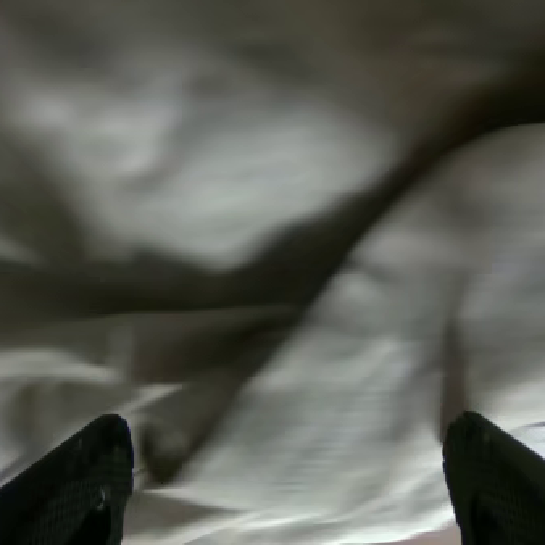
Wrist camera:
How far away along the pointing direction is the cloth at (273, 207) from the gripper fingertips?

Approximately 1.1 inches.

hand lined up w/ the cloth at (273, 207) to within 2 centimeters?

No

